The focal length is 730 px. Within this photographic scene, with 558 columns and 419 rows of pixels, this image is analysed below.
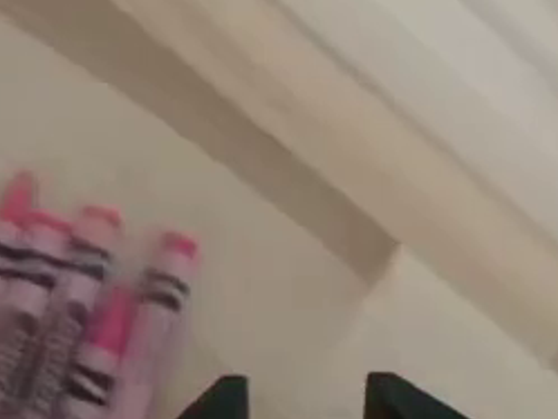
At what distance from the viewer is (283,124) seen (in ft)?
0.557

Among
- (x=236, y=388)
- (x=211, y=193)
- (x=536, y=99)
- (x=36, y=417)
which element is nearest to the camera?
(x=236, y=388)

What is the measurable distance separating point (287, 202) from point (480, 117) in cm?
5.6

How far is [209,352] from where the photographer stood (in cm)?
15.2

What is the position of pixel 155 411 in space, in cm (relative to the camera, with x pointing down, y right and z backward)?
(4.2, -2.6, -14.7)

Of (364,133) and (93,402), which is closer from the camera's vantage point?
(93,402)

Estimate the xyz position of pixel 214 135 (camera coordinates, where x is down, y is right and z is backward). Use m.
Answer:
(-0.016, -0.015, -0.164)

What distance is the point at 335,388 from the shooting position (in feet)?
0.521

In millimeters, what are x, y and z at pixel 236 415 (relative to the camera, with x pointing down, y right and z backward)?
(25, -5, -86)

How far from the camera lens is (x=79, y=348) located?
0.474ft

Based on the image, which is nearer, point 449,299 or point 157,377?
point 157,377

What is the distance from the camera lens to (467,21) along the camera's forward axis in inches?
7.53

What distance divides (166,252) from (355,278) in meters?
0.043

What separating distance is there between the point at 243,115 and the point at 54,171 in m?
0.044

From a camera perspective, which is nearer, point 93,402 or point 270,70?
point 93,402

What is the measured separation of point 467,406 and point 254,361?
0.052 metres

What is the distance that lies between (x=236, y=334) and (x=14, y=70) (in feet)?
0.241

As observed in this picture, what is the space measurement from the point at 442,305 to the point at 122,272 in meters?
0.075

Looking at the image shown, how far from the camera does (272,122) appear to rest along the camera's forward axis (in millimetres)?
169

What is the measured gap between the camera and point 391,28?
0.604ft

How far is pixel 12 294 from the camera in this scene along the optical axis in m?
0.143

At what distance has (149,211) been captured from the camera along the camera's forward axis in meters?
0.156

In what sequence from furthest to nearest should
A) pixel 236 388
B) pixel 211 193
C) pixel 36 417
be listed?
pixel 211 193 → pixel 36 417 → pixel 236 388
